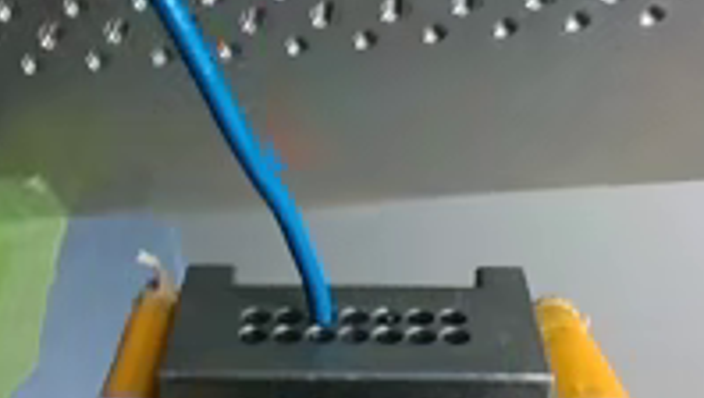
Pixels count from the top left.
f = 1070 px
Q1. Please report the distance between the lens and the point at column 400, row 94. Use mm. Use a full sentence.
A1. The camera's distance to the point at column 400, row 94 comes out to 320 mm.

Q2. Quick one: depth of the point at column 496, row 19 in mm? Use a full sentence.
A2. From the viewpoint of this photo, the point at column 496, row 19 is 299 mm away.

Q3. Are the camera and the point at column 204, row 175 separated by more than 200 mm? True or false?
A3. true

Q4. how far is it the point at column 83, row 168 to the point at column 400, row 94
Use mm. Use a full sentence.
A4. distance from the point at column 83, row 168 to the point at column 400, row 94 is roughly 109 mm

